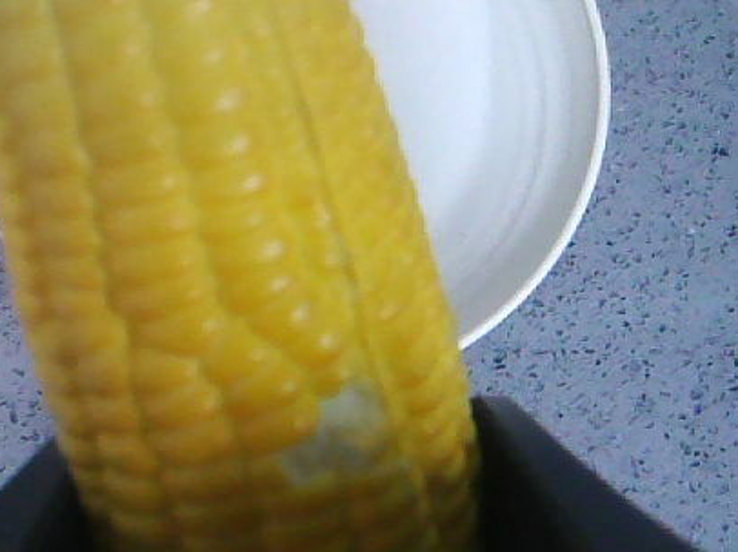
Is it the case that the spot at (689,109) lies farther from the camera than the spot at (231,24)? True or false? True
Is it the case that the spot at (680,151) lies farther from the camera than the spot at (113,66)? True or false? True
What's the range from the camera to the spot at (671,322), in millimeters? Approx. 291 millimetres
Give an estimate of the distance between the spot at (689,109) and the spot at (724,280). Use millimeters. Approx. 57 millimetres
